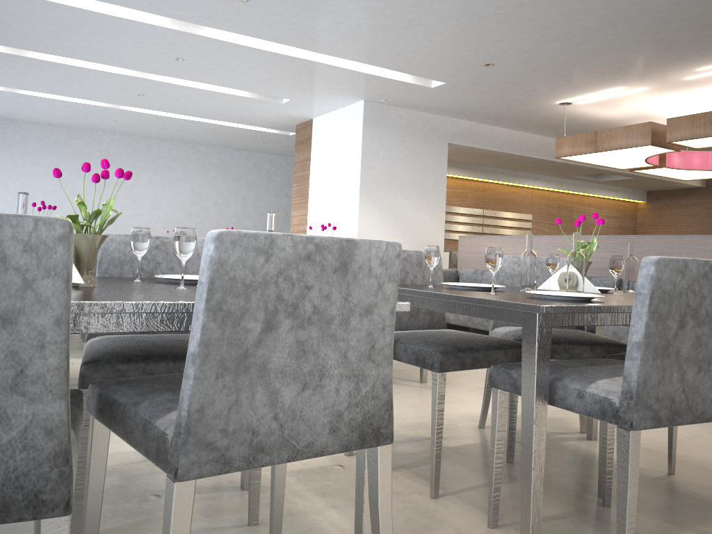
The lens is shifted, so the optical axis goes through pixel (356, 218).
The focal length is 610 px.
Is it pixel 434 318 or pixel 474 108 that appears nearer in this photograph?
pixel 434 318

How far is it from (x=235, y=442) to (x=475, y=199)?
348 inches

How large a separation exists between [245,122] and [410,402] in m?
6.19

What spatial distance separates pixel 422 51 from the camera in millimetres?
5270

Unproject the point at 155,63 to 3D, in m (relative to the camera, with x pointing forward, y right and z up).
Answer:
(6.02, -1.96, 1.52)

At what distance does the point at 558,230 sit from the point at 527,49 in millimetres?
5995

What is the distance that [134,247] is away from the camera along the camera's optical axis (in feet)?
5.08

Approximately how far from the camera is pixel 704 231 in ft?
34.4

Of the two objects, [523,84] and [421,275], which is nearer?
[421,275]

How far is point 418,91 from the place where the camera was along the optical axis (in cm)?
655

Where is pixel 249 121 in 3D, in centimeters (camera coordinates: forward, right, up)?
(851, -148, 135)

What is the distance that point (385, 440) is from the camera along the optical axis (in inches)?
44.8

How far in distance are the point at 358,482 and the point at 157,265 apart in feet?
3.24

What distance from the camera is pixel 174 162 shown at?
1041 cm

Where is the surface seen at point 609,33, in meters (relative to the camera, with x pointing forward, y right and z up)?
(4.67, 1.93, 1.41)

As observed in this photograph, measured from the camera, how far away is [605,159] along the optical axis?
6.74 m

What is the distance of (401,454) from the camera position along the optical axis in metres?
2.28

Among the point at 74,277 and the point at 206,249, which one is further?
the point at 74,277

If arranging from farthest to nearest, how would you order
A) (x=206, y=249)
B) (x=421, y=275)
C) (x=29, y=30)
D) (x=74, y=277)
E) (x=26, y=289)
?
(x=29, y=30) → (x=421, y=275) → (x=74, y=277) → (x=206, y=249) → (x=26, y=289)

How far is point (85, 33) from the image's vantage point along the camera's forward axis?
5.25m

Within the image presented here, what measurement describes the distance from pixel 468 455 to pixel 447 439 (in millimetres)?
198

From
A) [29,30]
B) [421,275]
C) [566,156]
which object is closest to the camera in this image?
[421,275]

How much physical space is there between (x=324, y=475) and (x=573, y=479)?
853mm
